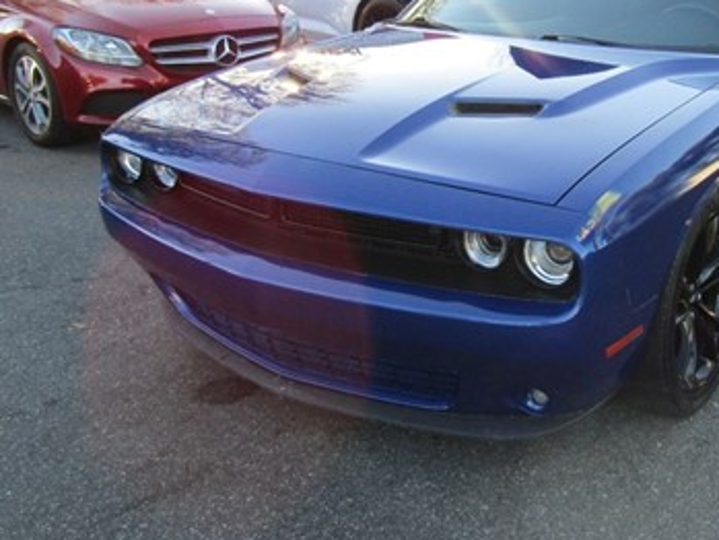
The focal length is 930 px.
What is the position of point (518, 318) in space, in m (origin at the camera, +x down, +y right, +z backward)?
(0.11, 0.37, -2.18)

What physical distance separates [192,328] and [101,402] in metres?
0.41

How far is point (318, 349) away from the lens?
2.53 meters

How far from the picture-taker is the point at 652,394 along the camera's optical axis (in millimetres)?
2652

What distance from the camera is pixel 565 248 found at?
6.95 feet

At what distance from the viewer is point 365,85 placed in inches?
117

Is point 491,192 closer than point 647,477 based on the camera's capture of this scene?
Yes

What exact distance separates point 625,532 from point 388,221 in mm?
1007

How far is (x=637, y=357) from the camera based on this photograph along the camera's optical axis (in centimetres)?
247

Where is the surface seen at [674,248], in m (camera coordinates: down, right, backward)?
(-0.05, 0.83, -2.37)

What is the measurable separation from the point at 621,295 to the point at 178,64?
13.5 ft

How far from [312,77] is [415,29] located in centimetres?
75

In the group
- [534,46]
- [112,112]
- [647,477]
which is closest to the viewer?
[647,477]

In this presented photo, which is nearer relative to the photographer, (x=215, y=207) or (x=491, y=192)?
(x=491, y=192)

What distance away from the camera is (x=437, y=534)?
2444mm

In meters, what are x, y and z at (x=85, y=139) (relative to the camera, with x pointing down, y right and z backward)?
(-0.86, -1.76, -6.24)

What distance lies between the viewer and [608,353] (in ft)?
7.43

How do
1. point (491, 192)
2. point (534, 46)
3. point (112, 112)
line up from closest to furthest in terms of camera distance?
1. point (491, 192)
2. point (534, 46)
3. point (112, 112)

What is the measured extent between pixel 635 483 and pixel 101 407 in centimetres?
167

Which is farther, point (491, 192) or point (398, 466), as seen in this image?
point (398, 466)

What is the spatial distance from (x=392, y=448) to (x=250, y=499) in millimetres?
434

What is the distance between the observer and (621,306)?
87.8 inches

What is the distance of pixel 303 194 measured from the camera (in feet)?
7.88
